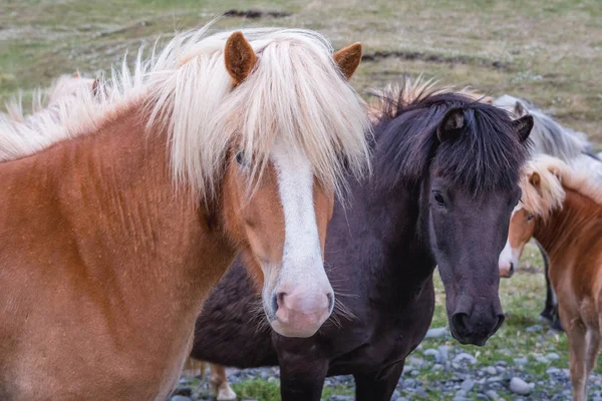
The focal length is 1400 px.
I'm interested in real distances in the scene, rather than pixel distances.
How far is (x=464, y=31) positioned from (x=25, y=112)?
30.6 metres

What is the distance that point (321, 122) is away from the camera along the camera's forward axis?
5090 mm

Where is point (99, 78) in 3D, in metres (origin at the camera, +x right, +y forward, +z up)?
(-1.01, 7.02, 0.61)

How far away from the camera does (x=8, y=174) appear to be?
5.66 metres

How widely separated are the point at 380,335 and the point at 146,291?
2478mm

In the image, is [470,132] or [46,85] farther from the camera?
[46,85]

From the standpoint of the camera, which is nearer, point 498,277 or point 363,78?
point 498,277

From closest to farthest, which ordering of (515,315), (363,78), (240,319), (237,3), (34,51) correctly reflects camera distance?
(240,319) < (515,315) < (363,78) < (34,51) < (237,3)

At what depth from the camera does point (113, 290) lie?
5.49m

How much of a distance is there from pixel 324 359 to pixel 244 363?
1244mm

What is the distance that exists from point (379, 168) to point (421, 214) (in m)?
0.52

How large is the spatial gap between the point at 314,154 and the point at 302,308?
0.65 m

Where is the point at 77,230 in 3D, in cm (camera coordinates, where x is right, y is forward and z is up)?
(-88, 552, -12)

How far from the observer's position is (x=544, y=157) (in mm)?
13742

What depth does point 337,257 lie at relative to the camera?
25.7 ft

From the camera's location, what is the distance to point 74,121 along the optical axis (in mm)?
5980

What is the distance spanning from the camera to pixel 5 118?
22.3ft

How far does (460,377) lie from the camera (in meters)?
13.3

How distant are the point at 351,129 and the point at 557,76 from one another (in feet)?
144

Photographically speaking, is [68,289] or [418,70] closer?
[68,289]

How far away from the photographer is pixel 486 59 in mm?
51594

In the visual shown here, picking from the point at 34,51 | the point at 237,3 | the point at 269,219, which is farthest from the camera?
the point at 237,3

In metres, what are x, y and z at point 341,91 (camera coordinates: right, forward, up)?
(0.16, 5.36, 0.42)
